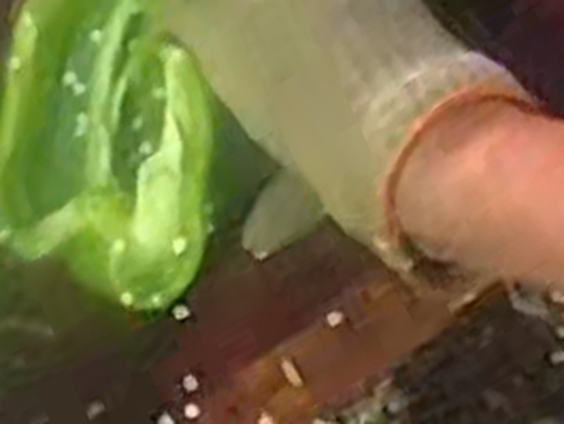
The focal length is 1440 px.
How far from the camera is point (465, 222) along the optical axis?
13.99 inches

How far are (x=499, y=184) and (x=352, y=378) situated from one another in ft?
1.544

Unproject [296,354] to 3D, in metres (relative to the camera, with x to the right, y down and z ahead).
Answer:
(0.008, 0.081, 0.823)

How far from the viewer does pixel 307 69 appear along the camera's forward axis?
37.3 centimetres

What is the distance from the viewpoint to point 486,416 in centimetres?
75.1

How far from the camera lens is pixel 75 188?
440 millimetres

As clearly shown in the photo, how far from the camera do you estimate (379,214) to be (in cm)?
36.7

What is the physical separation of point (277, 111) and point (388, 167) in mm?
38

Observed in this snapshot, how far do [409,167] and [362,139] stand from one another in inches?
0.64

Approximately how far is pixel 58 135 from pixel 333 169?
104 mm

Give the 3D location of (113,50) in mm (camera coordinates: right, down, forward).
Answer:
(-51, -49, 430)

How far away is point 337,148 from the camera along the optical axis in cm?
37.2

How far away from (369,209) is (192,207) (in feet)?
0.198

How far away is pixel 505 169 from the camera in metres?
0.349

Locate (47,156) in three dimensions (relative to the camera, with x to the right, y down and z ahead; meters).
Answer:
(-0.072, -0.017, 0.438)

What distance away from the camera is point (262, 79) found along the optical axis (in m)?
0.379

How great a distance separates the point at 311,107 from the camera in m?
0.374

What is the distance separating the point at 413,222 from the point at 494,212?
0.85 inches
